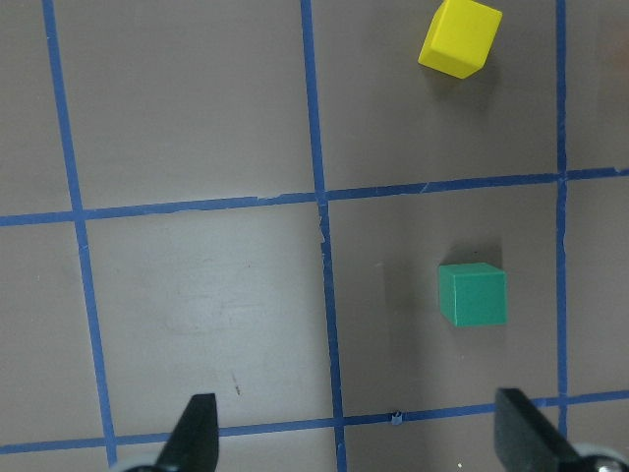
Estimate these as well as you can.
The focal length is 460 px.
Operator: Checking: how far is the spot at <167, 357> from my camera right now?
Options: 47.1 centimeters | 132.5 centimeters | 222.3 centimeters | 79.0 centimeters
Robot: 47.1 centimeters
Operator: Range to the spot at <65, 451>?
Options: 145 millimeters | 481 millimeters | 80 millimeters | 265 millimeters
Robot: 481 millimeters
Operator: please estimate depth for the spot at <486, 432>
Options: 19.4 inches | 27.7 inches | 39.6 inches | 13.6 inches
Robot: 19.4 inches
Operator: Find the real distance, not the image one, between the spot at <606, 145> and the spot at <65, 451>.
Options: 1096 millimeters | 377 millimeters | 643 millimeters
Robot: 643 millimeters
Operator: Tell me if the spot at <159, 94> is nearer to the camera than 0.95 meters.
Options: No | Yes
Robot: Yes
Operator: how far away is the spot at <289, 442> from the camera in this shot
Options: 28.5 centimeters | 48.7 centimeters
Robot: 48.7 centimeters
